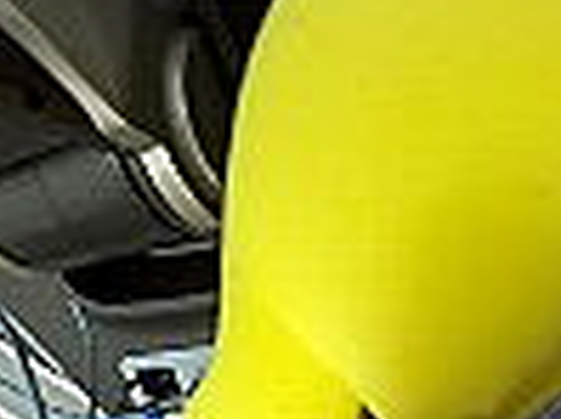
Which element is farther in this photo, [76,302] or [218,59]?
[76,302]

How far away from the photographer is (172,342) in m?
0.406

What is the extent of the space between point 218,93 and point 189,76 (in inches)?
0.91

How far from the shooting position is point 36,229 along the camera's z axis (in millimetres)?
297

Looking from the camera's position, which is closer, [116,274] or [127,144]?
[127,144]

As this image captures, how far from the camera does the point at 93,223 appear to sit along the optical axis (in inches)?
11.14

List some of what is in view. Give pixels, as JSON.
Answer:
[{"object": "bright yellow sponge", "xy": [495, 167]}, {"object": "blue cable", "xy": [2, 336]}]

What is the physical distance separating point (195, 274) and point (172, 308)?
3.1cm

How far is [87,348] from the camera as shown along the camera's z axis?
44.4 centimetres

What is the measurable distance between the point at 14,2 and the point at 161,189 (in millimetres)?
100

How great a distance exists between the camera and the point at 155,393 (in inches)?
16.95

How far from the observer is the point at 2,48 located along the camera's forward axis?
0.678ft

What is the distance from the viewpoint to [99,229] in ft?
0.937

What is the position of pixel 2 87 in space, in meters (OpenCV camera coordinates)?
(-0.110, -0.049, 0.205)

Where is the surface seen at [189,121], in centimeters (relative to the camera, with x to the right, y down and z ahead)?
(-4.4, -4.4, 24.8)

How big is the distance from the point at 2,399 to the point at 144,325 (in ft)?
2.435

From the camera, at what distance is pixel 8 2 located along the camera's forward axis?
20.0 cm
